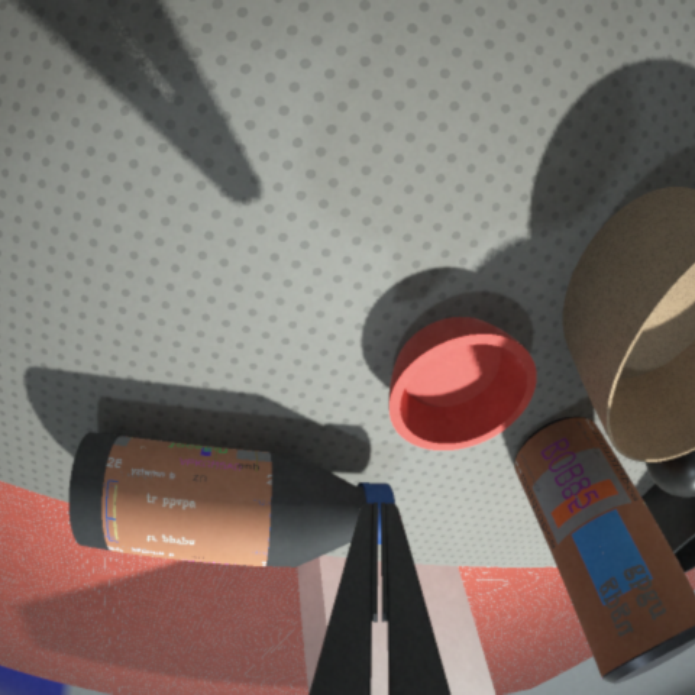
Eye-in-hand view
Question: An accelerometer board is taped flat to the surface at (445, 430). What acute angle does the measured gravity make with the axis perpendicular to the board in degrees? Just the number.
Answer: 76

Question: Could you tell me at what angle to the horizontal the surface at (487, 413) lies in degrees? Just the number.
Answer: 75

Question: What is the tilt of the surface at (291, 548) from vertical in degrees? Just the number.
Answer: 72

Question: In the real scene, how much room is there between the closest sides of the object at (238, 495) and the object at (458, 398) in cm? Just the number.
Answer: 2.9

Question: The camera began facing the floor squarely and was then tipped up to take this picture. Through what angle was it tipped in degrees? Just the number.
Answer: 37

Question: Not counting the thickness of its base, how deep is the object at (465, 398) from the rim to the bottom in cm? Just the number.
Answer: 1.8

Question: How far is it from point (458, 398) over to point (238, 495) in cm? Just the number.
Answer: 10.5

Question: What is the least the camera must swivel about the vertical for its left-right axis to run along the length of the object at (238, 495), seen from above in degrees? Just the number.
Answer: 13

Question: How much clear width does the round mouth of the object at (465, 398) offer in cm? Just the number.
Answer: 5.3

